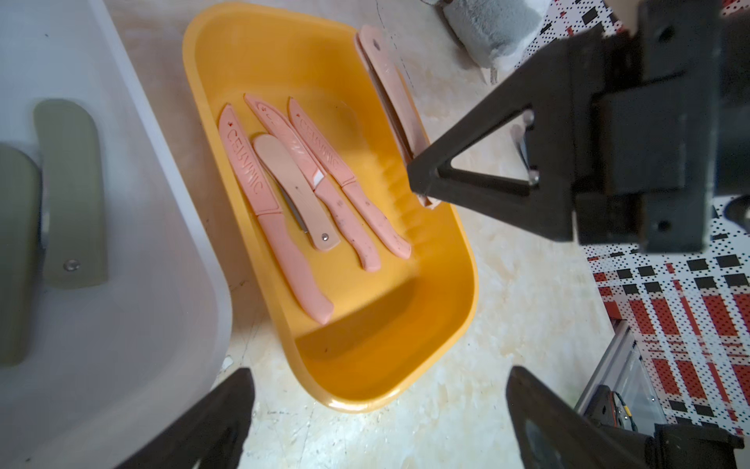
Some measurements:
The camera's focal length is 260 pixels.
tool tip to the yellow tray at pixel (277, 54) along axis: 178 mm
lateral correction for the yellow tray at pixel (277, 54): left
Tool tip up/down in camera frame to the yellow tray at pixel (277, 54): up
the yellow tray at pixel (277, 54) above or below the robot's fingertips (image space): above
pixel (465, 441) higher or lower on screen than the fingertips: lower
